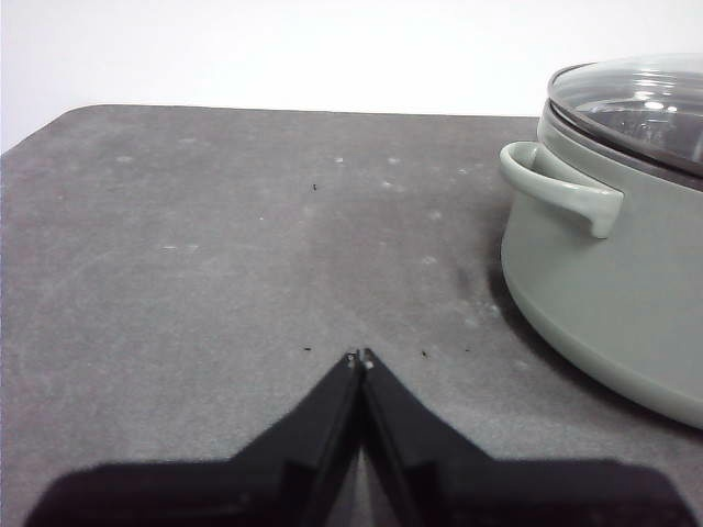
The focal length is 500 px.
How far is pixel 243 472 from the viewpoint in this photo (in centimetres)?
5.6

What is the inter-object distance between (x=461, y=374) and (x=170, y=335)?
0.182 meters

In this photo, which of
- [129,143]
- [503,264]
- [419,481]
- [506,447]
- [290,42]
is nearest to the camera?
[419,481]

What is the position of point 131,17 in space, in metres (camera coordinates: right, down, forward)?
(-0.306, -0.332, 0.671)

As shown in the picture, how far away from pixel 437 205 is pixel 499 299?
5.95 inches

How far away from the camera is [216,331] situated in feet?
1.049

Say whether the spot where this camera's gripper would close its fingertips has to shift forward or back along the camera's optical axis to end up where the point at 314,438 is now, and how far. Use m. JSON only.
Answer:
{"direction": "back", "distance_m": 0.038}

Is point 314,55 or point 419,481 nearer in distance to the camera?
point 419,481

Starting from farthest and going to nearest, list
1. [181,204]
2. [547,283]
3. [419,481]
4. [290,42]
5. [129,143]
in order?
[290,42], [129,143], [181,204], [547,283], [419,481]

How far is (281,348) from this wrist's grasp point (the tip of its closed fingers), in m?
0.193

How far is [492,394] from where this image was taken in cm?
28.3

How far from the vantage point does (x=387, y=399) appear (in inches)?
3.93

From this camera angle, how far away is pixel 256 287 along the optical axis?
1.185 ft

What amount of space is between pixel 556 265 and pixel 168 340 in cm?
23.4

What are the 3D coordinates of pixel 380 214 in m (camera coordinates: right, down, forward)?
(0.020, -0.046, 0.465)

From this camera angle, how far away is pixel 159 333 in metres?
0.316

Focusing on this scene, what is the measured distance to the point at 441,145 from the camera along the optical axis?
0.624 meters

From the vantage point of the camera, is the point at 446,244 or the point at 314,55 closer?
the point at 446,244

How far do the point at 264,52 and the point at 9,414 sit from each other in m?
0.590

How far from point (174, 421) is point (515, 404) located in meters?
0.184

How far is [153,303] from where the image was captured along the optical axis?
0.342m

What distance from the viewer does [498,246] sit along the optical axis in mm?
422

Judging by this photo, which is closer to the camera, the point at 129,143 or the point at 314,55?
the point at 129,143

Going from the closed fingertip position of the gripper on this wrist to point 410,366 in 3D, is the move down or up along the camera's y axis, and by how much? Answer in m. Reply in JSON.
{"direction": "down", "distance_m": 0.032}

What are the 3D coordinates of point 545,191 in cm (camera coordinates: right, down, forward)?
(8.9, -3.5, 24.0)

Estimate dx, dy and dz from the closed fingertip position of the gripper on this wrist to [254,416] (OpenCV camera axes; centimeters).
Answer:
(-5.7, 5.1, 14.1)

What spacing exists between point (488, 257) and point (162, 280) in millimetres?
254
